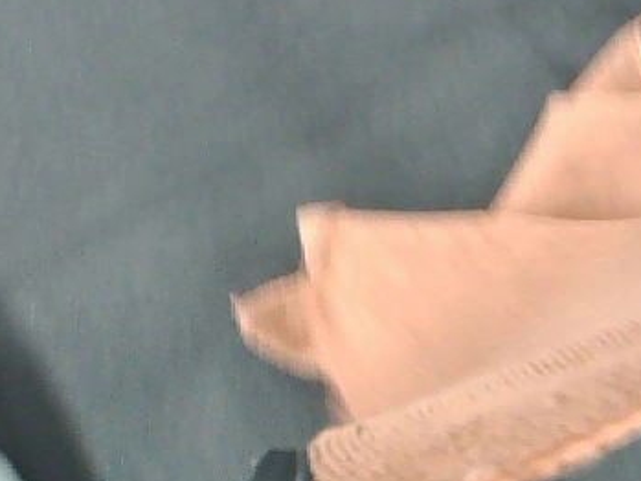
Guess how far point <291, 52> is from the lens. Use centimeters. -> 56.1
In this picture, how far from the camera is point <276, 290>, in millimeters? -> 503
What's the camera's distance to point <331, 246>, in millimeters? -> 501
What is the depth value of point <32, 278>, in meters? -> 0.539
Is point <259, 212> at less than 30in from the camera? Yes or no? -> Yes.
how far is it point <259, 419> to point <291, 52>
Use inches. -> 8.9
